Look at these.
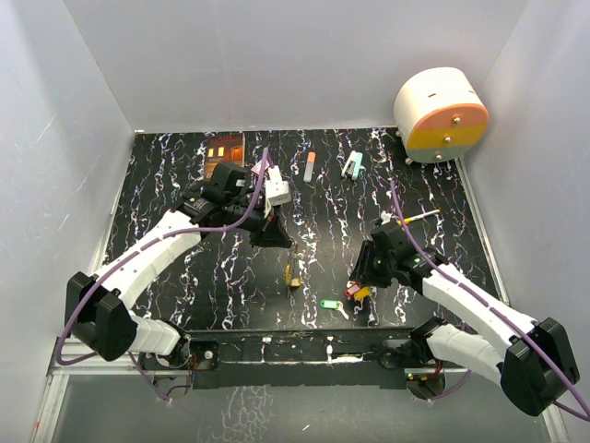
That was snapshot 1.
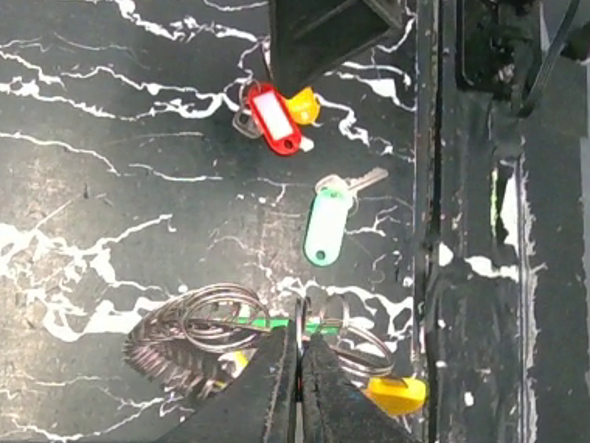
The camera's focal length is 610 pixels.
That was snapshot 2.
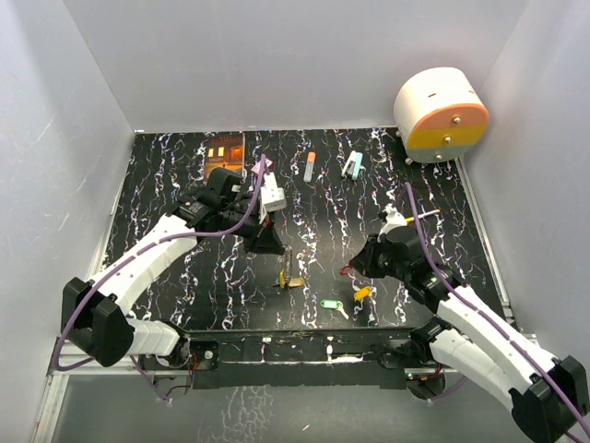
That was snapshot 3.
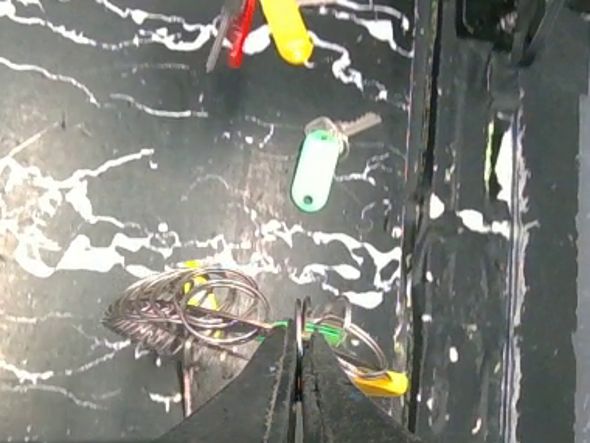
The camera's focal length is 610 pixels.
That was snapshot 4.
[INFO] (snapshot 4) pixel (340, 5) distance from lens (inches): 15.8
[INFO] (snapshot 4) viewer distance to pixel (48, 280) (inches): 12.0
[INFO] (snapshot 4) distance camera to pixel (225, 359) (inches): 12.8
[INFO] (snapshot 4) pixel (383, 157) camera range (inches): 15.2
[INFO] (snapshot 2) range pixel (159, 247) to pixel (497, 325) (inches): 8.9
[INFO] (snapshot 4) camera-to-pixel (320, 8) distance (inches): 15.5
